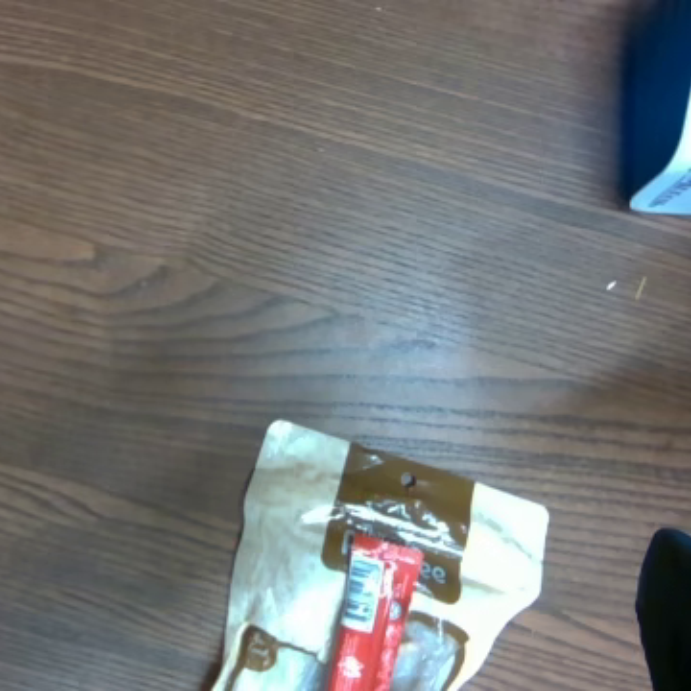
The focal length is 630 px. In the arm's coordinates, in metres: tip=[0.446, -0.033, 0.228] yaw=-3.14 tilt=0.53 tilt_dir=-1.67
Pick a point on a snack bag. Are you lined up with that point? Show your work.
Snack bag: pixel (334, 490)
Spot straight below the gripper: (269, 443)
Error right in the image: about 0.033 m
Error up in the image: about -0.023 m
Image right, in the arm's axes = (cos(yaw), sin(yaw)) = (cos(-3.14), sin(-3.14)) = (-1.000, -0.002)
Image up, in the arm's axes = (-sin(yaw), cos(yaw)) = (0.002, -1.000)
Move = error right * image right + error up * image up = 0.033 * (-1.000, -0.002) + (-0.023) * (0.002, -1.000) = (-0.033, 0.023) m
Goal = tip + move = (0.446, -0.033) + (-0.033, 0.023) = (0.413, -0.010) m
Length of the move = sqrt((-0.033)^2 + 0.023^2) = 0.040 m
Lined up (within 0.02 m)? 0.040 >= 0.02, so no
